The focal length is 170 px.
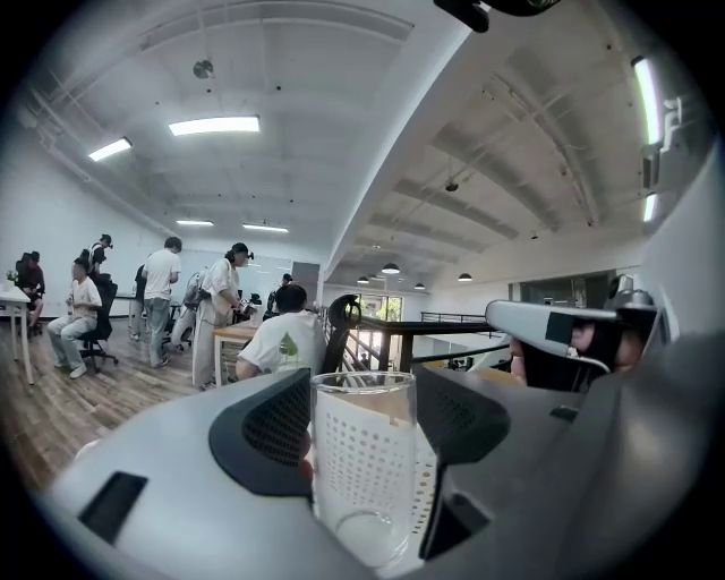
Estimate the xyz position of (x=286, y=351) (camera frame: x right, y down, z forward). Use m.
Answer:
(-0.257, 0.227, 0.545)

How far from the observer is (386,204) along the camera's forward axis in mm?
4266

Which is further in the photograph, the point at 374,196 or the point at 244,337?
the point at 374,196

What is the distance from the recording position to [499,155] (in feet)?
6.65

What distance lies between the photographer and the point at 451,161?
2.49 meters

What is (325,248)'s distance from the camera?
18.487 feet

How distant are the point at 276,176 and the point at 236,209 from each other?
93.02 inches

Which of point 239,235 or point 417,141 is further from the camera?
point 239,235

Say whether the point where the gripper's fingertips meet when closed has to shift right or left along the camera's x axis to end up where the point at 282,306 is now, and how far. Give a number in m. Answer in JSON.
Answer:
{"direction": "left", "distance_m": 0.451}

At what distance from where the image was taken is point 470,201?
3634 millimetres

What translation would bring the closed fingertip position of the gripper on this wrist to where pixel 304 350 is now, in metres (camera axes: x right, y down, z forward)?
(-0.289, 0.270, 0.697)

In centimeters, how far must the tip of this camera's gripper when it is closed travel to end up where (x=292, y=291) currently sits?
93.3

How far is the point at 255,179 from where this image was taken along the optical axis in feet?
10.47

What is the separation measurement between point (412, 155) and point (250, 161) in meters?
3.41

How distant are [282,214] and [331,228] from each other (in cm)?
166.0

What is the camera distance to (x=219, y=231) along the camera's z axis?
14.914 ft

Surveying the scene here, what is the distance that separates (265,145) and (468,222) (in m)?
5.53

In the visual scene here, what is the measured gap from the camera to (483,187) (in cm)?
304.2

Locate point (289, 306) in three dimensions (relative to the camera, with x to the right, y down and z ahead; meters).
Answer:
(-0.402, 0.114, 0.927)

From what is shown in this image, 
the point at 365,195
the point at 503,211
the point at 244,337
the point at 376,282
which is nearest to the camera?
the point at 244,337

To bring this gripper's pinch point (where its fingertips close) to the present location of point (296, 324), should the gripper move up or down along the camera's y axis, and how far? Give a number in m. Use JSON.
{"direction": "down", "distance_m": 0.145}

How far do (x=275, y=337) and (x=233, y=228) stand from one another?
582.8 cm

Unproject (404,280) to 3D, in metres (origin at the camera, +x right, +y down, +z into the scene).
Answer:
(1.938, -0.259, 7.280)

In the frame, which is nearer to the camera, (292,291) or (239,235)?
(292,291)

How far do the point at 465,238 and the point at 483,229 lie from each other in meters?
0.93

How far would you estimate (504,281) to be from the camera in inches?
210.44

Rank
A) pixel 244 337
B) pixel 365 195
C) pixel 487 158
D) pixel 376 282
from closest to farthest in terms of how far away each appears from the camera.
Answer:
1. pixel 244 337
2. pixel 365 195
3. pixel 487 158
4. pixel 376 282
